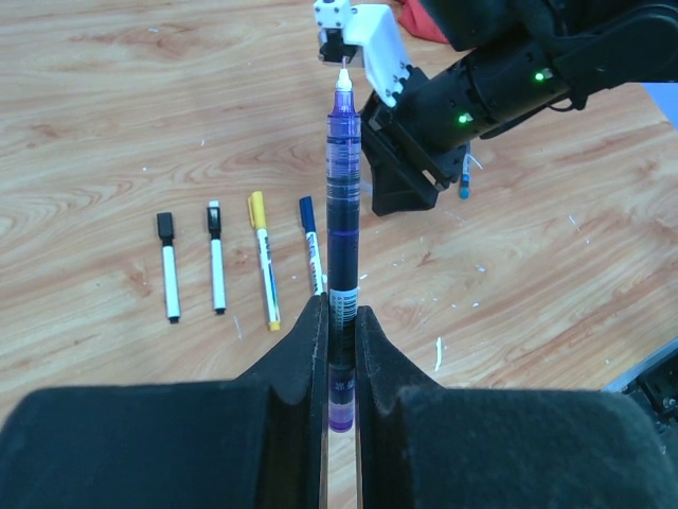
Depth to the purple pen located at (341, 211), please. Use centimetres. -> 11.8 centimetres
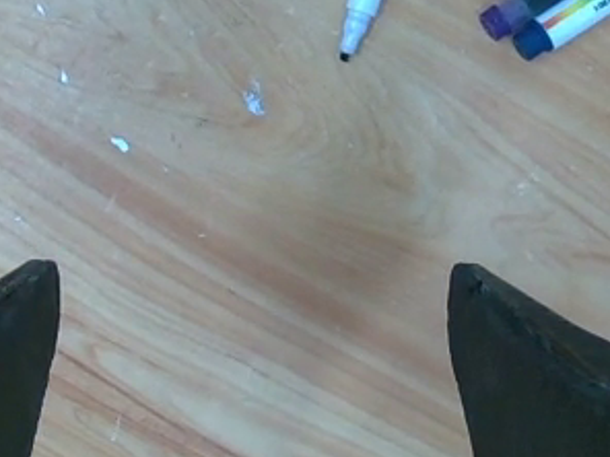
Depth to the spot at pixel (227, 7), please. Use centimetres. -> 23.2 centimetres
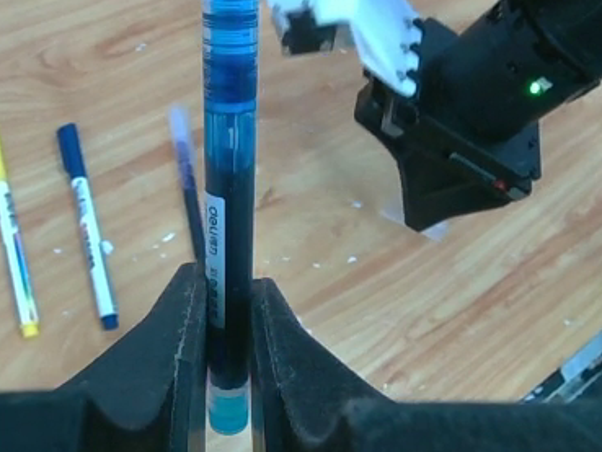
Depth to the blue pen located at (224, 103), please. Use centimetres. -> 11.1 centimetres
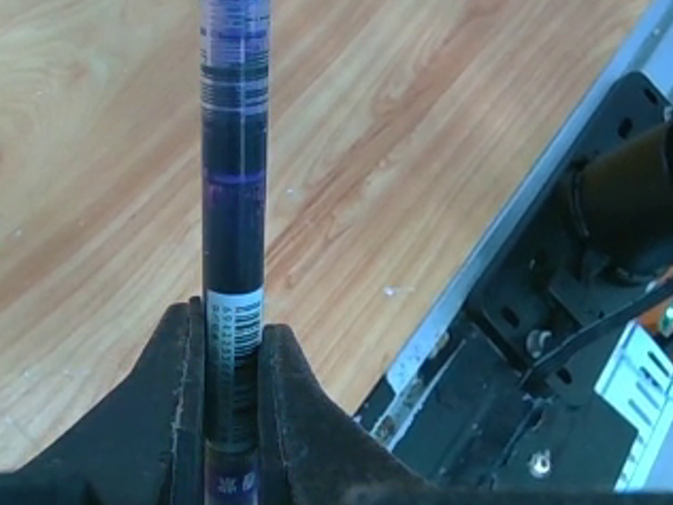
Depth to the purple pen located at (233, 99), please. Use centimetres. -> 11.3 centimetres
